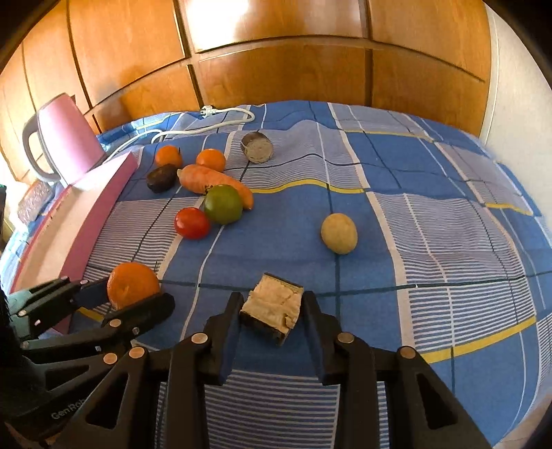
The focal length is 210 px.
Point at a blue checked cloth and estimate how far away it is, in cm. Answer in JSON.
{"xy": [447, 273], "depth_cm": 11.1}
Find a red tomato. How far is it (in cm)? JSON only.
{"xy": [192, 223], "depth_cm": 15.9}
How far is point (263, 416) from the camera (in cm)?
8.1
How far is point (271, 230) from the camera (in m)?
0.164
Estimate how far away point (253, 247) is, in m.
0.155
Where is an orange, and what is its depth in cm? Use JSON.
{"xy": [131, 283], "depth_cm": 10.9}
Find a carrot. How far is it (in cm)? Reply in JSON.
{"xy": [196, 178], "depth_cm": 19.6}
